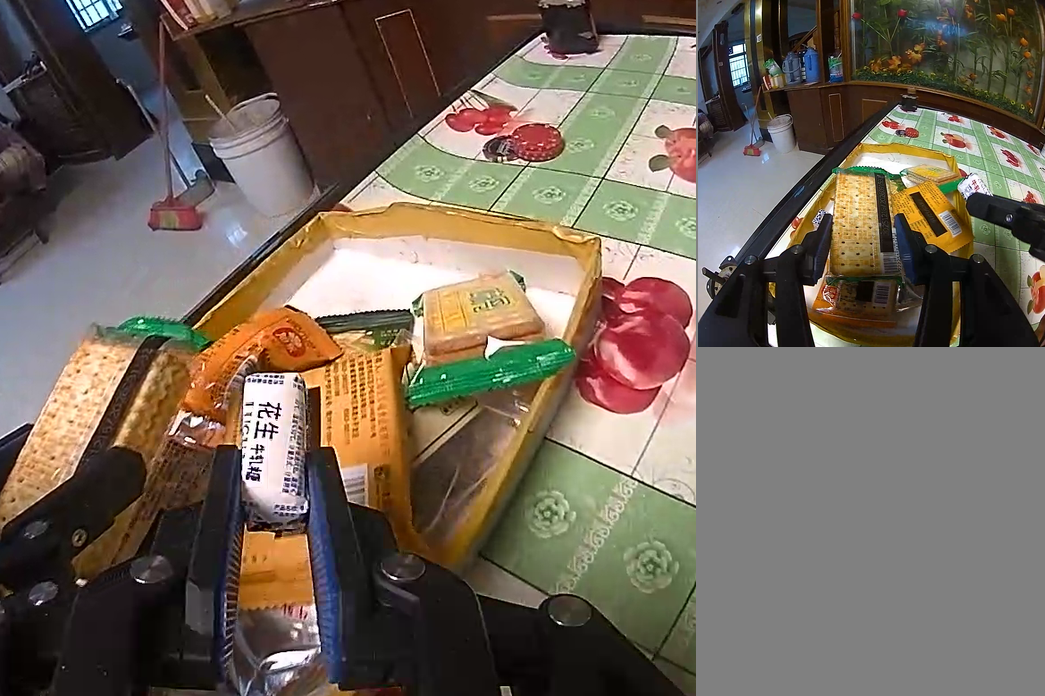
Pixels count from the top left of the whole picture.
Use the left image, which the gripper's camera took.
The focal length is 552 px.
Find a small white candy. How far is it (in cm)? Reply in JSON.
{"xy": [275, 443], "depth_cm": 11.4}
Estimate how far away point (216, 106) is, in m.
2.10
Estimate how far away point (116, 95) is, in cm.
348.8
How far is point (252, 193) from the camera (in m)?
2.02
